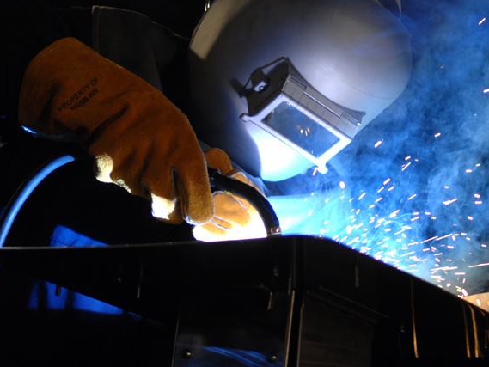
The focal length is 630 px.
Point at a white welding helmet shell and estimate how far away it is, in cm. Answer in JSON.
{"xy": [298, 56], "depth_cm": 79.7}
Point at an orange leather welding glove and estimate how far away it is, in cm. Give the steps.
Position in the image: (119, 129)
Edges: (34, 57), (213, 208)
Apparent span = √((213 − 34)² + (208 − 57)²) = 234 px
Physical span ≈ 22.8 cm
Depth = focal length × physical span / apparent span = 630 × 22.8 / 234 = 61.4 cm
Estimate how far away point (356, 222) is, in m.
1.066
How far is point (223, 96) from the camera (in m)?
0.837
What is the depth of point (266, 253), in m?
0.363
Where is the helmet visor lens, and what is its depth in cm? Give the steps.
Position in the image: (301, 129)
Edges: (271, 112), (332, 147)
Apparent span = √((332 − 271)² + (147 − 112)²) = 70 px
Physical span ≈ 9.2 cm
Depth = focal length × physical span / apparent span = 630 × 9.2 / 70 = 82.8 cm
